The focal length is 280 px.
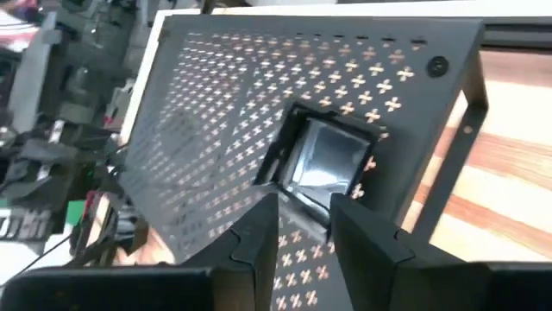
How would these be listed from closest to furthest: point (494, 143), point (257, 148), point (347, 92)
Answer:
point (347, 92) < point (257, 148) < point (494, 143)

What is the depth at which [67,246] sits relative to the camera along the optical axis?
769 mm

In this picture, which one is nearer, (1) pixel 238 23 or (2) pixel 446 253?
(2) pixel 446 253

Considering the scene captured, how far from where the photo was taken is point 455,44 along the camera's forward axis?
124 millimetres

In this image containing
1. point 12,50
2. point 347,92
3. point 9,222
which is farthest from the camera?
point 12,50

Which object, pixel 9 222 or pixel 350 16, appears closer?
pixel 350 16

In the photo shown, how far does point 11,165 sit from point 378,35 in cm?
49.9

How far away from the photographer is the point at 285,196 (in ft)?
0.554

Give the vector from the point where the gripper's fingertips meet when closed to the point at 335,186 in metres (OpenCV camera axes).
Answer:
(0.019, -0.002, 0.041)

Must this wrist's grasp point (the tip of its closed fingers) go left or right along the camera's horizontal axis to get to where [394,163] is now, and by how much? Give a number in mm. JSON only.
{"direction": "right", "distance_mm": 44}

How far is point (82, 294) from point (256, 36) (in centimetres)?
21.1

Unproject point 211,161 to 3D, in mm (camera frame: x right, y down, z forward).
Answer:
(-58, 5, 232)

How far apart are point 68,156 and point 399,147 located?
43.5 cm

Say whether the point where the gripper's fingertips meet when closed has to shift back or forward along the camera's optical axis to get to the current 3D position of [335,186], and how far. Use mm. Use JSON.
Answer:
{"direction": "forward", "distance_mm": 41}

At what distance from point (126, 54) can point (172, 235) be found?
3.674 meters

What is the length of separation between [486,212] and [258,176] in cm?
18.1

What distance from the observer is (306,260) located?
155 mm

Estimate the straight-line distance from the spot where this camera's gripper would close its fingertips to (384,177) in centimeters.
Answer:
4.8

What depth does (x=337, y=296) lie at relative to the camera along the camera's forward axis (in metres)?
0.140

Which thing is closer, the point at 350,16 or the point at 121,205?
the point at 350,16

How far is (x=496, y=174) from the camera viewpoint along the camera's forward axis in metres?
0.215

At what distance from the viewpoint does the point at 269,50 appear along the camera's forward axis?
20.4 cm

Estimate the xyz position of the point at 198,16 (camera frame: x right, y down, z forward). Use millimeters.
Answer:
(-83, -139, 279)

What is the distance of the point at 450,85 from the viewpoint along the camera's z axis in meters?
0.123

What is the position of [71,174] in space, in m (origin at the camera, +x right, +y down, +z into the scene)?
(-0.314, 0.029, 0.413)

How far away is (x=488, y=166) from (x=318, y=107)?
0.518ft

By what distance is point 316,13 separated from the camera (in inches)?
13.60
